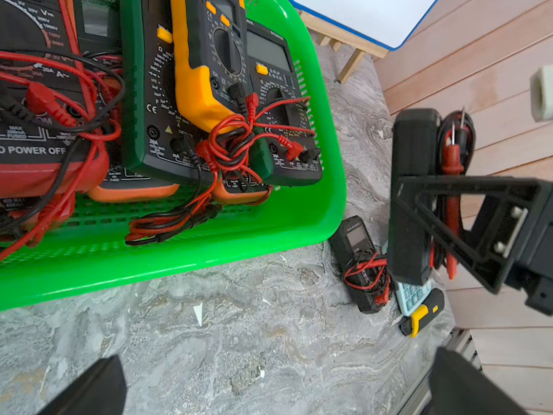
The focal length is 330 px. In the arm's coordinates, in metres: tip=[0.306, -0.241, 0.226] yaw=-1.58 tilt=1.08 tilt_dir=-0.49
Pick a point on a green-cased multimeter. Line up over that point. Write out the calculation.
Green-cased multimeter: pixel (271, 67)
Spot straight below the gripper: (87, 352)
Offset right in the image ≈ 0.091 m
Offset up in the image ≈ 0.239 m
Image right, in the arm's axes = (cos(yaw), sin(yaw)) = (cos(-1.58), sin(-1.58)) = (-0.009, -1.000)
Image up, in the arm's axes = (-sin(yaw), cos(yaw)) = (1.000, -0.009)
Move = offset right × image right + offset up × image up = 0.091 × (-0.009, -1.000) + 0.239 × (1.000, -0.009) = (0.238, -0.093) m
Goal = tip + move = (0.306, -0.241) + (0.238, -0.093) = (0.544, -0.334) m
Length of the move = √(0.238² + (-0.093)²) = 0.256 m
Lined up already (within 0.02 m)? 0.256 ≥ 0.02, so no
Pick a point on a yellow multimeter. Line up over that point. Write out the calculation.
Yellow multimeter: pixel (209, 13)
Spot straight below the gripper: (87, 352)
Offset right in the image ≈ 0.006 m
Offset up in the image ≈ 0.218 m
Image right, in the arm's axes = (cos(yaw), sin(yaw)) = (cos(-1.58), sin(-1.58)) = (-0.009, -1.000)
Image up, in the arm's axes = (-sin(yaw), cos(yaw)) = (1.000, -0.009)
Move = offset right × image right + offset up × image up = 0.006 × (-0.009, -1.000) + 0.218 × (1.000, -0.009) = (0.218, -0.008) m
Goal = tip + move = (0.306, -0.241) + (0.218, -0.008) = (0.524, -0.249) m
Length of the move = √(0.218² + (-0.008)²) = 0.218 m
Lined up already (within 0.02 m)? 0.218 ≥ 0.02, so no
